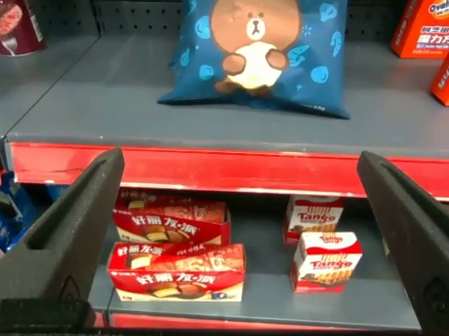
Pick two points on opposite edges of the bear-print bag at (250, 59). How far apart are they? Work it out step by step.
True size: about 17.6 cm
Edge pixels: (171, 59), (342, 59)
Size in pixels = 342 - 171 = 171 px
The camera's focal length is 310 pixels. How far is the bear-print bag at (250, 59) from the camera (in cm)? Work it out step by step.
Distance = focal length * true size / size in pixels = 310 * 17.6 / 171 = 31.9 cm
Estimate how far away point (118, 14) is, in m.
0.505
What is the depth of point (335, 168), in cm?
28.7
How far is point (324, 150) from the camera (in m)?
0.288
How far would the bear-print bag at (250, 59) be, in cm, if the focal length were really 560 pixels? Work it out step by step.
Distance = focal length * true size / size in pixels = 560 * 17.6 / 171 = 57.6 cm
